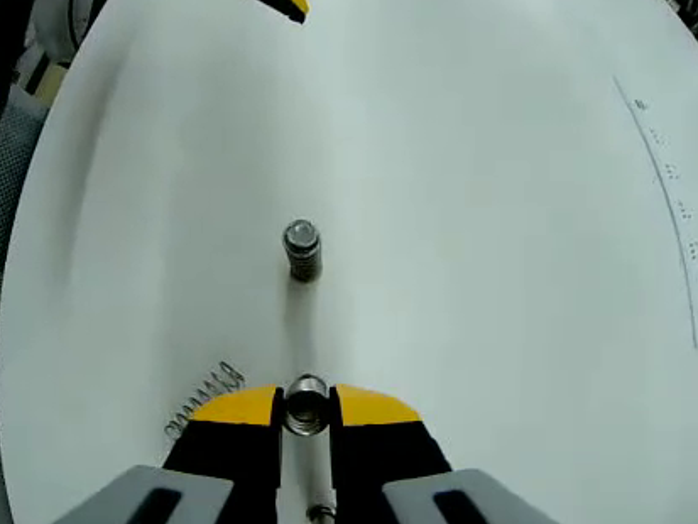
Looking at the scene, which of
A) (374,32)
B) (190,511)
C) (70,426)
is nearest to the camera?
(190,511)

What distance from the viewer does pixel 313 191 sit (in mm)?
205

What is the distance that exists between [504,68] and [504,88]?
2.7 cm

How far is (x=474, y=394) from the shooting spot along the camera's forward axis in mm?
182

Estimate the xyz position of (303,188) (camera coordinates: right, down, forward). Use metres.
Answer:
(-0.027, -0.043, 0.205)

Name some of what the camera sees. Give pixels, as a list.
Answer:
- loose spring [198,396]

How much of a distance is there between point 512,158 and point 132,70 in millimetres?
304

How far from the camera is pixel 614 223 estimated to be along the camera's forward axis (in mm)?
221

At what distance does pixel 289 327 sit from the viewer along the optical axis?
0.183m

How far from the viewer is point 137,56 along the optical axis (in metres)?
0.226

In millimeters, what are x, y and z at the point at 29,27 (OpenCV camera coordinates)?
(-1502, -1080, 888)

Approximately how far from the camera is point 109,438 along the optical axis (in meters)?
0.154

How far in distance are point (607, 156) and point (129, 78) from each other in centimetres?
40.6

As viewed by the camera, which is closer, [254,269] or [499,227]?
[254,269]

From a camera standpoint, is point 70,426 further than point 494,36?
No

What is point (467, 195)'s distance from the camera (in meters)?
0.214

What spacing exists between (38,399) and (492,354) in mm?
281

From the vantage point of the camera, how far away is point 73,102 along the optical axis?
20.9 centimetres
